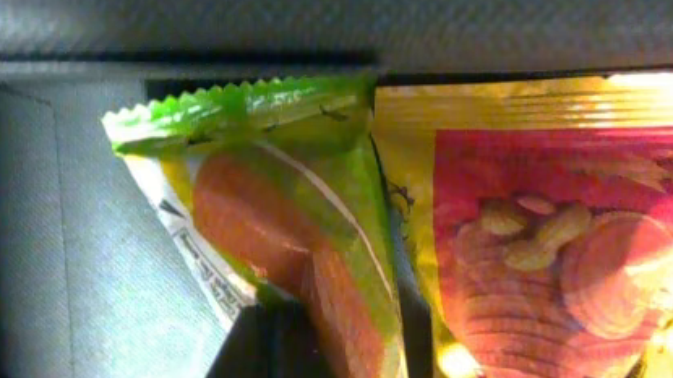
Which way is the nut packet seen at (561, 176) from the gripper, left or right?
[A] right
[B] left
A
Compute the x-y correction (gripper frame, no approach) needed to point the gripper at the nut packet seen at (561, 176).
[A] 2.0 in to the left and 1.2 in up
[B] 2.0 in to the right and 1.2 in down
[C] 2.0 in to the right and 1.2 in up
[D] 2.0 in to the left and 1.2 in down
C
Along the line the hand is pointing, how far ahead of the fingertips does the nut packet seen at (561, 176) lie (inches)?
0.3 in
